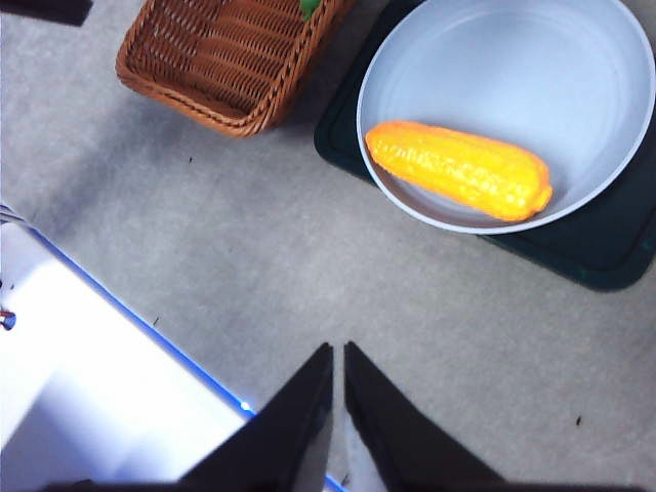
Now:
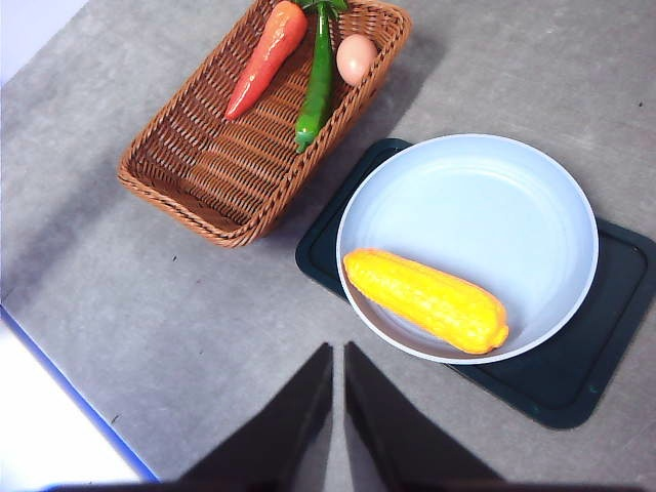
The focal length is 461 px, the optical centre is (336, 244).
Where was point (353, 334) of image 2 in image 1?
[381, 218]
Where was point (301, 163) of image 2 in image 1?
[309, 31]
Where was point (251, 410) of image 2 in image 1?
[286, 301]
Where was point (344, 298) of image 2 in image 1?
[370, 181]
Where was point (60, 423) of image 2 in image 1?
[107, 329]
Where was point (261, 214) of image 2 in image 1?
[271, 96]
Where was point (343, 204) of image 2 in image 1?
[360, 75]
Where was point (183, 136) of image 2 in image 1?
[180, 23]
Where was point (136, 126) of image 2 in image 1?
[130, 20]
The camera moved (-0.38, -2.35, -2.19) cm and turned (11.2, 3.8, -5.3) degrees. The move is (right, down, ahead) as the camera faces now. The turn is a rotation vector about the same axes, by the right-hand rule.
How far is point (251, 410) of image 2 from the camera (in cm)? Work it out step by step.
Same point in image 1: (286, 301)
Lens distortion: small
Corrected for the turn = (286, 301) rotated by (-11.2, -3.8, 5.3) degrees = (242, 390)
Shift in y = 390 − 410 = -20 px
Pixels from centre = 390 − 244 = 146 px
Depth = (focal length × move down − pixels from centre × move ahead) / shift = (461 × (-2.35) − 146 × (-2.19)) / (-20) = (-1083.35 − (-319.74)) / (-20) = -763.61 / (-20) = 38.2 cm
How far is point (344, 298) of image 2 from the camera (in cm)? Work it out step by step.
Same point in image 1: (370, 181)
Lens distortion: small
Corrected for the turn = (370, 181) rotated by (-11.2, -3.8, 5.3) degrees = (341, 273)
Shift in y = 273 − 298 = -25 px
Pixels from centre = 273 − 244 = 29 px
Depth = (focal length × move down − pixels from centre × move ahead) / shift = (461 × (-2.35) − 29 × (-2.19)) / (-25) = (-1083.35 − (-63.51)) / (-25) = -1019.84 / (-25) = 40.8 cm
